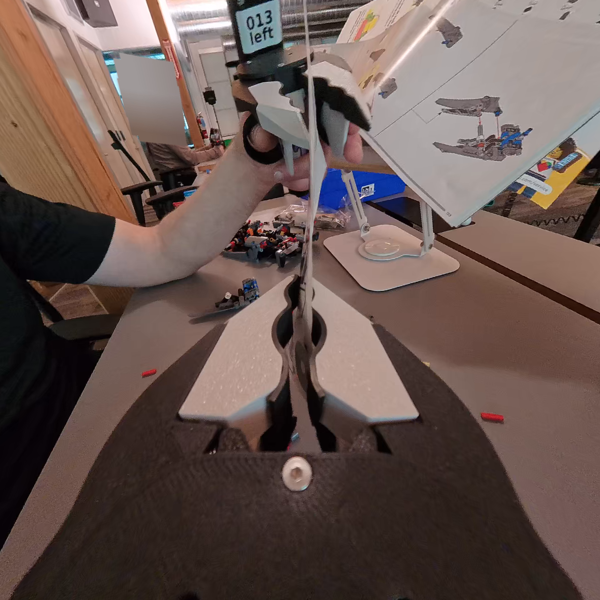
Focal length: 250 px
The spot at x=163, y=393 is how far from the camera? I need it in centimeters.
6.9 centimeters.
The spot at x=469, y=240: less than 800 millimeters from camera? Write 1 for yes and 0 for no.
1
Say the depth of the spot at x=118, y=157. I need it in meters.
3.931 meters.
